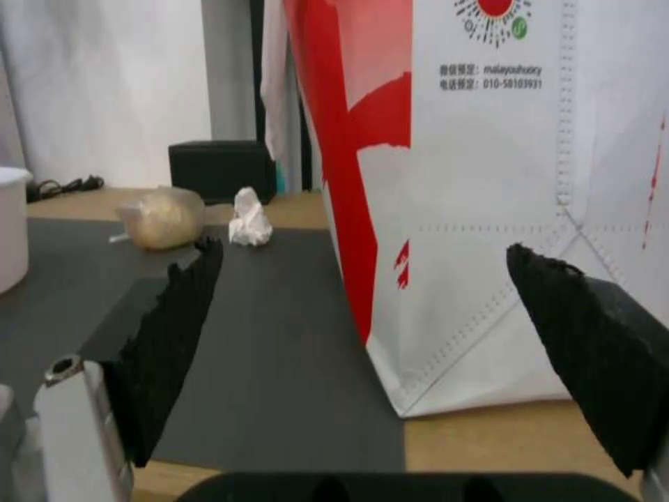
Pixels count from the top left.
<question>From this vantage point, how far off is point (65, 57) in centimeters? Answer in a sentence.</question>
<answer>From where the picture was taken, point (65, 57) is about 86.9 cm away.</answer>
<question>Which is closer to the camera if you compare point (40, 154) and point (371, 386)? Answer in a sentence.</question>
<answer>Of point (40, 154) and point (371, 386), the camera is closer to point (371, 386).</answer>
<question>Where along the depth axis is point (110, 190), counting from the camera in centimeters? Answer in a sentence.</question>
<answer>In camera coordinates, point (110, 190) has a depth of 86.7 cm.</answer>
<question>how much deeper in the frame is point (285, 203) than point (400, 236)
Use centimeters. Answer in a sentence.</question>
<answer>The offset in depth of point (285, 203) relative to point (400, 236) is 52.8 cm.</answer>
